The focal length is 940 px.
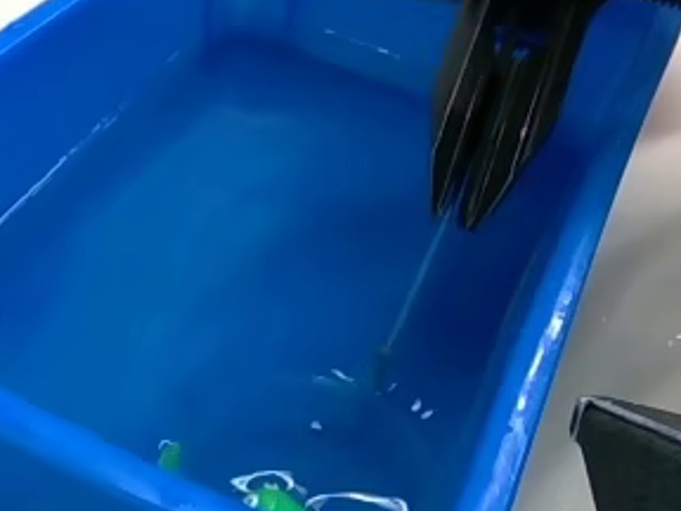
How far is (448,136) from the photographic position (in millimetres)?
291

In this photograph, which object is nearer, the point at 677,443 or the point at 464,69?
the point at 677,443

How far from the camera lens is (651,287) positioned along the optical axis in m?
0.36

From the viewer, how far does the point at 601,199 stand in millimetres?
255

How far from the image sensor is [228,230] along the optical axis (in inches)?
13.23

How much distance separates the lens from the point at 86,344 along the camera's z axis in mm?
285

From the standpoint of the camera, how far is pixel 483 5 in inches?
11.41

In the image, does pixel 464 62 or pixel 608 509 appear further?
pixel 464 62

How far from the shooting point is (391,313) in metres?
0.31

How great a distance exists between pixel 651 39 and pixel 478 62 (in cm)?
8.6

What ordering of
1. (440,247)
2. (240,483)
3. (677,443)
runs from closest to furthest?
(677,443), (240,483), (440,247)

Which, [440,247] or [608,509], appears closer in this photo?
[608,509]

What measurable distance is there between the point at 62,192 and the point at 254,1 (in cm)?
13.8

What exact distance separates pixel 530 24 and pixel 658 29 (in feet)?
0.27

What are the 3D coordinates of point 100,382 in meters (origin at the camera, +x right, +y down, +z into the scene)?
(-0.073, 0.038, 0.274)

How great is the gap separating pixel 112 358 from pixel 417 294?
0.10 metres

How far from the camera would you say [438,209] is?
302mm

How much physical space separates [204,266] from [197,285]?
0.01 m

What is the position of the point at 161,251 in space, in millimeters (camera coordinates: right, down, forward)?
(-63, -1, 323)

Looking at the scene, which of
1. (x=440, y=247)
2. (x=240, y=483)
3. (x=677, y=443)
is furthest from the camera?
(x=440, y=247)

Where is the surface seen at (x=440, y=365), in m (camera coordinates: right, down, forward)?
(0.031, 0.035, 0.296)

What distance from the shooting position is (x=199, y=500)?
17.0cm

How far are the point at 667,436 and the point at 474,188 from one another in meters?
0.21
